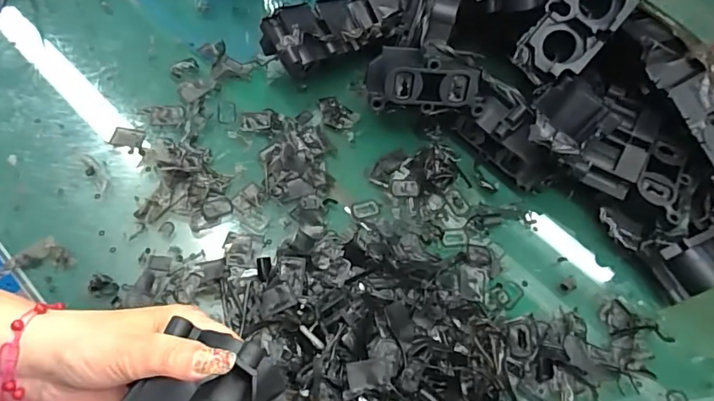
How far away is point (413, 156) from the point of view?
17.90 inches

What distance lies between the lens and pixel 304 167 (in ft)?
1.411

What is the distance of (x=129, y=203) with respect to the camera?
0.393 m

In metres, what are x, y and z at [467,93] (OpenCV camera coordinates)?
(0.093, -0.092, 0.424)

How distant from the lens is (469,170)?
0.460m

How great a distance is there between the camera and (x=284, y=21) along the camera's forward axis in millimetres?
423

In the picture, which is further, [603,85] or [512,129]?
[603,85]

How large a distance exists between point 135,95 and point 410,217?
10.77 inches

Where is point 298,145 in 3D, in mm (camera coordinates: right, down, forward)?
(-52, -49, 437)

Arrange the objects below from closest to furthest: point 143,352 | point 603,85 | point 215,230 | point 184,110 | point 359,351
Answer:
point 143,352 < point 359,351 < point 215,230 < point 184,110 < point 603,85

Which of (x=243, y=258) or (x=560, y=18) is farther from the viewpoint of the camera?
(x=560, y=18)

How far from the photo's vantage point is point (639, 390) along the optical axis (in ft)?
1.293

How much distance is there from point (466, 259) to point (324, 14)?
25.4cm

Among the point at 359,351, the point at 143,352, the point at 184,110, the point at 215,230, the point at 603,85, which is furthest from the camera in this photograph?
the point at 603,85

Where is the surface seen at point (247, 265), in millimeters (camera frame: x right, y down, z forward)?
(-85, 50, 385)

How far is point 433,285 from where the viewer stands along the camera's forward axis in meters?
0.399

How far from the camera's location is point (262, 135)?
44.3 centimetres

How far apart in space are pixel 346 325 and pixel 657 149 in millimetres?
318

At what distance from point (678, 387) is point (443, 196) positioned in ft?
0.747

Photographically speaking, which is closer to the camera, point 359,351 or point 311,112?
point 359,351

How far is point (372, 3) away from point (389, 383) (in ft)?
1.139

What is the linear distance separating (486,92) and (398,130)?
3.39 inches

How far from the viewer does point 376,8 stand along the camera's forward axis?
18.91 inches
